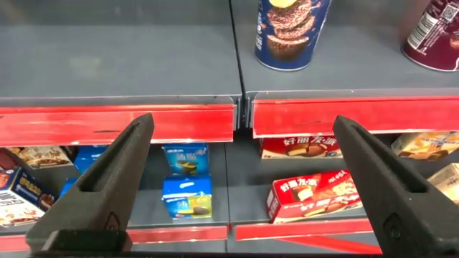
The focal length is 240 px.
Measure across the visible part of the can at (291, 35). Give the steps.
Physical span ≈ 6.1 cm
Edges: (257, 35), (318, 35)
Apparent span = 318 - 257 = 61 px
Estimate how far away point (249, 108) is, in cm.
24.0
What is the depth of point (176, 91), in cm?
23.9
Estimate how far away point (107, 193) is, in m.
0.076
